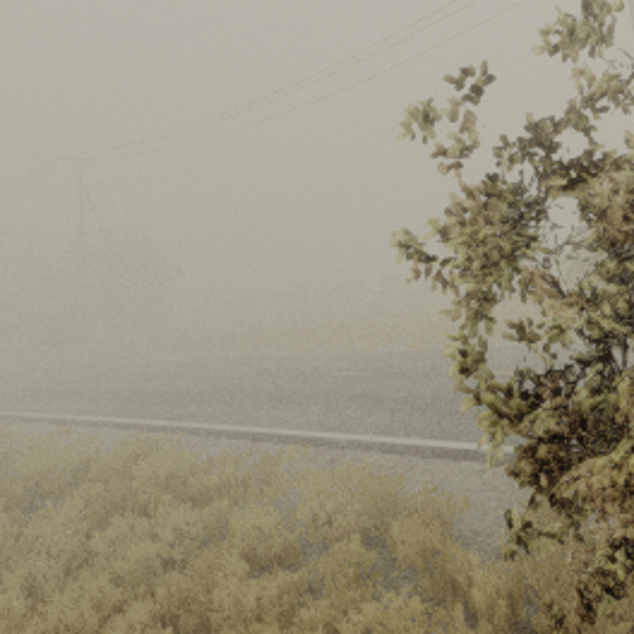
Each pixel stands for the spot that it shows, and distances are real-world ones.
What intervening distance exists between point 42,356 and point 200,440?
32812 mm

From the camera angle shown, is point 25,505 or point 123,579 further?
point 25,505

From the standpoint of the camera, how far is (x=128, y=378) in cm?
2668

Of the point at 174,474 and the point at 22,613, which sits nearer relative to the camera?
the point at 22,613

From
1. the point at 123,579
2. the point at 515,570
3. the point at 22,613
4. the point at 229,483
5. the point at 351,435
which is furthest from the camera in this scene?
the point at 351,435

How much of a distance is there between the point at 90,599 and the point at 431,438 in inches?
201

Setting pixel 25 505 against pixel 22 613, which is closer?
pixel 22 613

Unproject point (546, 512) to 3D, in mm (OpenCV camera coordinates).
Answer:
(2174, 1768, 7450)

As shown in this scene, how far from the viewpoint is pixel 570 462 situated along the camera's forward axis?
417 cm

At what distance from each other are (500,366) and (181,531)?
26.3 feet

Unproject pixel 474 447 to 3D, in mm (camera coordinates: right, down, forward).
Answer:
(2175, 1688, 10753)

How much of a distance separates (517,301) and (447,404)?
15690mm

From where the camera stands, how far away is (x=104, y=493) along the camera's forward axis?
11.5 meters

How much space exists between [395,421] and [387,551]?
4.80 meters

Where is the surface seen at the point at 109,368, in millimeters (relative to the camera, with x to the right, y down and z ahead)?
(-7305, 1503, 31690)

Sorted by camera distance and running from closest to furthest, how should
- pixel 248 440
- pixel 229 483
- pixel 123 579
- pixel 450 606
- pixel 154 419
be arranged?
1. pixel 450 606
2. pixel 123 579
3. pixel 229 483
4. pixel 248 440
5. pixel 154 419

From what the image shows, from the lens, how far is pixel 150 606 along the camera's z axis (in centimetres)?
789

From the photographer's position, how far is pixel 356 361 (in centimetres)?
2065

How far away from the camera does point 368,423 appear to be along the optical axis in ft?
43.9

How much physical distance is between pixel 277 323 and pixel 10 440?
19.6 metres

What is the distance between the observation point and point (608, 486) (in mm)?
3918
